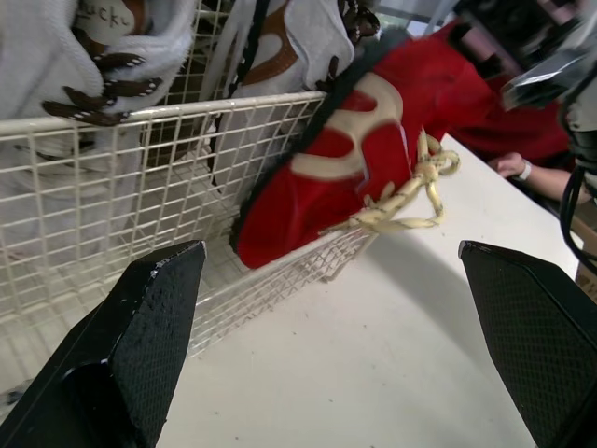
Tell me the distance between the red shoe at [308, 197] and point [581, 315]. It's about 15 centimetres.
How far away from the viewer does the red shoe at [308, 197] sit? Looks like 21 centimetres.
How far away does point [402, 196] sit from the point where this was shot? I'd estimate 19 centimetres.
What's the distance to point [289, 394] from the camera position? Looks like 22 centimetres.
depth of point [522, 17] About 18 centimetres from the camera.
What's the depth of point [581, 315] in this frame? Roughly 6 centimetres.
Relative to point [185, 19], how far back does point [266, 392] sit? That's about 9 centimetres.
